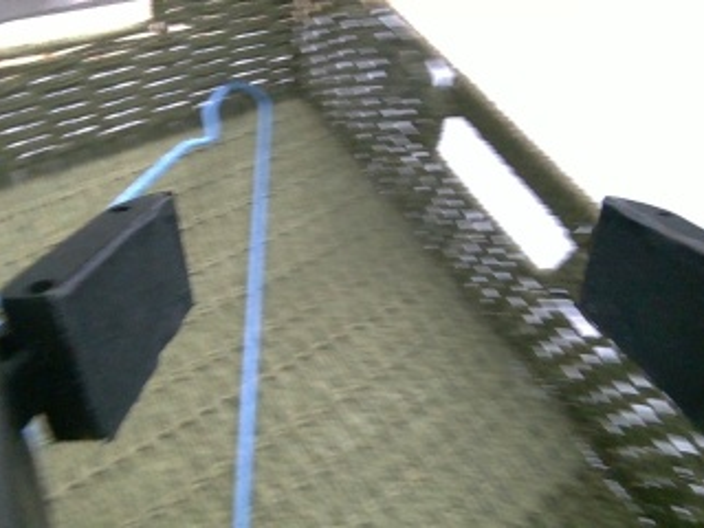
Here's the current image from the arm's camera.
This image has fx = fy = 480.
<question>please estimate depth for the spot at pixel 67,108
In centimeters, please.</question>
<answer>Close to 27.5 centimeters.</answer>
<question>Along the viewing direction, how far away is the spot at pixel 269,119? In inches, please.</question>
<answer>That's 12.9 inches.</answer>
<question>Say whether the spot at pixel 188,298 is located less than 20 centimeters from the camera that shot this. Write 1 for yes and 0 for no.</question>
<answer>1</answer>
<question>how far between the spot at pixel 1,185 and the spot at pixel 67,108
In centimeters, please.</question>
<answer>It comes to 5.7 centimeters.</answer>
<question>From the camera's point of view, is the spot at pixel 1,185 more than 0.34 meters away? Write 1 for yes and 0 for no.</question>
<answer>0</answer>
